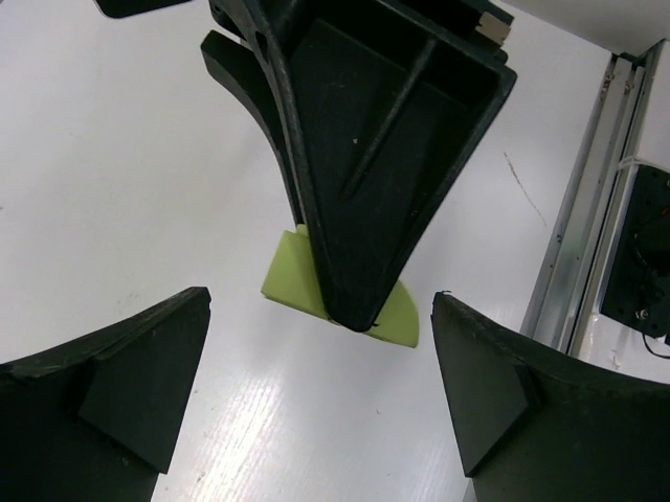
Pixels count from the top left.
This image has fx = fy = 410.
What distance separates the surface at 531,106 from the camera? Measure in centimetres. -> 51.2 cm
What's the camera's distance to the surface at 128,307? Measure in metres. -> 0.408 m
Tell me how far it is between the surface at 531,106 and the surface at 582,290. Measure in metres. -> 0.235 m
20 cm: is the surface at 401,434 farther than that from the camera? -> yes
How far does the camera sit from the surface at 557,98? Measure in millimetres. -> 518 mm
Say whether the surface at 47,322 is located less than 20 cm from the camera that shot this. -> no
